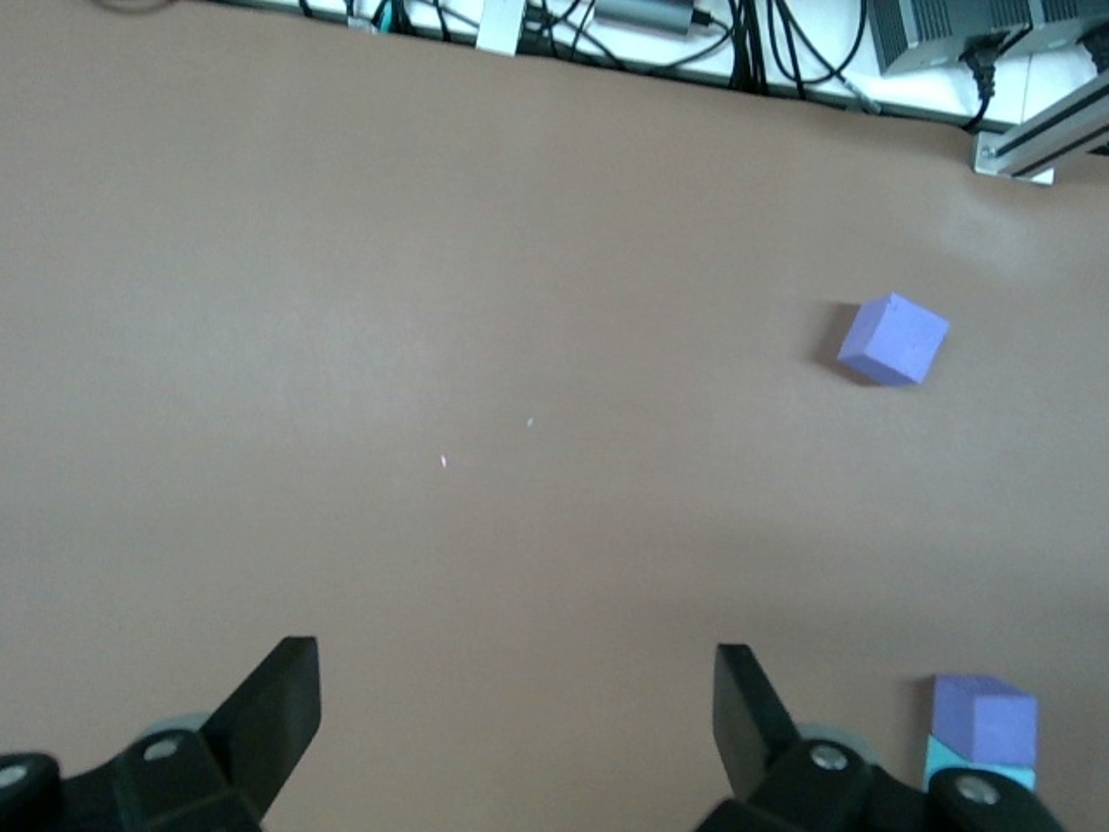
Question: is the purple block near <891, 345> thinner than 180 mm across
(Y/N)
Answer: Y

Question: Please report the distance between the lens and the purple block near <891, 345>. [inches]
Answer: 23.5 in

